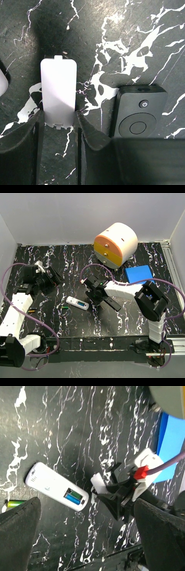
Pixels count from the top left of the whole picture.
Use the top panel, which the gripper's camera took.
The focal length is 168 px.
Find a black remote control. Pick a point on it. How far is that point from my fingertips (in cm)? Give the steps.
Where the fingertips would meet: at (58, 114), depth ≈ 14.9 cm
Black remote control: at (139, 112), depth ≈ 13.6 cm
Ahead = object depth − fingertip depth = 13.6 − 14.9 = -1.3 cm
Right of the fingertips ≈ 6.6 cm
Down from the fingertips ≈ -0.3 cm
Distance = √(ahead² + right² + down²) = √((-1.3)² + 6.6² + (-0.3)²) = 6.7 cm
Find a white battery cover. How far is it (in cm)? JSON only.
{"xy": [58, 88], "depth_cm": 13.3}
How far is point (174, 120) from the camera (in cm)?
15.7
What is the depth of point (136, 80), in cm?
13.6
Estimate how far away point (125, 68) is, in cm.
13.0
